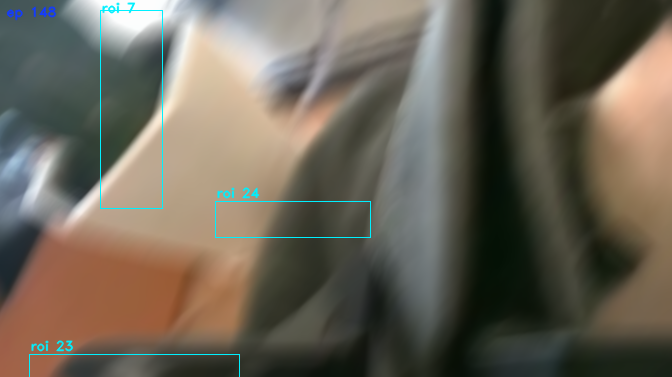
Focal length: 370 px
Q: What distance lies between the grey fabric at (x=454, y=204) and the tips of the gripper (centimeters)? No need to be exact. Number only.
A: 4
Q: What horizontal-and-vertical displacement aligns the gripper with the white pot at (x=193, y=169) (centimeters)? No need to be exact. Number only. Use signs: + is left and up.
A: (10, 1)
